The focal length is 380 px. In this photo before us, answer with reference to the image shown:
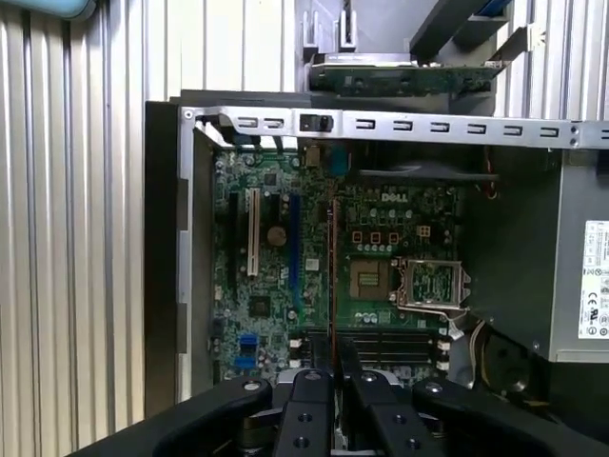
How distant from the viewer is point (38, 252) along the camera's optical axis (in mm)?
390

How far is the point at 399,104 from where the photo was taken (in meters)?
0.380

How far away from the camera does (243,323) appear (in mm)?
387

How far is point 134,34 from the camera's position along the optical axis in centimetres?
37.5

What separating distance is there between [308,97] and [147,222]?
12.9 cm

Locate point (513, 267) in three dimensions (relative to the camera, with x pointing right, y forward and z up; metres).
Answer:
(0.163, 0.292, -0.027)

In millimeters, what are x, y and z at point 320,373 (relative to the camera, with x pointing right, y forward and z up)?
(5, 125, -47)

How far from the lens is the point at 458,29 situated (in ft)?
1.064

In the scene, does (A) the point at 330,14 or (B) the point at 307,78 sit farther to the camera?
(A) the point at 330,14

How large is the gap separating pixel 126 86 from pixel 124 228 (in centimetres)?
14.5

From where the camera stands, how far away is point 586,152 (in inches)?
9.30

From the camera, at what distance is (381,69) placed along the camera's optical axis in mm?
307

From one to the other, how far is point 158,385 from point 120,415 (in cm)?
22.9

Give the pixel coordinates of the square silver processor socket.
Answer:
(370,278)

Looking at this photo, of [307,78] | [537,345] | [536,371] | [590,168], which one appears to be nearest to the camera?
[590,168]

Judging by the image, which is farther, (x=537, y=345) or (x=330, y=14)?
(x=330, y=14)

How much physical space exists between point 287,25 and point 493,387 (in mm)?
434

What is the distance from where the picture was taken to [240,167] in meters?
0.376
